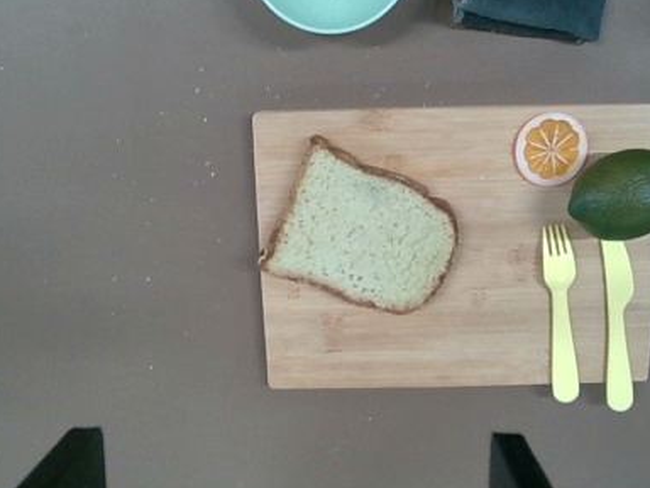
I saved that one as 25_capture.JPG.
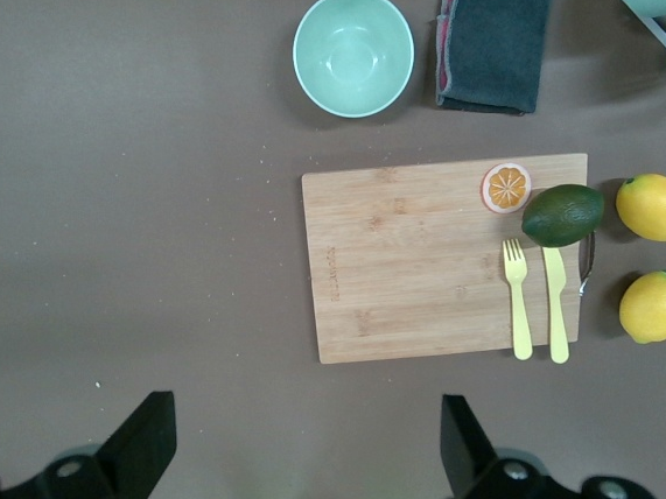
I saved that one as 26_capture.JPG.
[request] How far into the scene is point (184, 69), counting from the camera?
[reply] Approximately 0.498 meters
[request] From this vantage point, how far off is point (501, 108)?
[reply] Approximately 0.504 meters
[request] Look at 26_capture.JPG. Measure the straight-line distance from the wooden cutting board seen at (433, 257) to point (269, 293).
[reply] Approximately 0.205 meters
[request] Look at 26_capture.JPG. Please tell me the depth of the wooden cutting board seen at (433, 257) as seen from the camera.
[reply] Approximately 0.539 meters
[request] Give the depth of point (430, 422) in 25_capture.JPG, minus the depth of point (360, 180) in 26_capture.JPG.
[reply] 0.081 meters
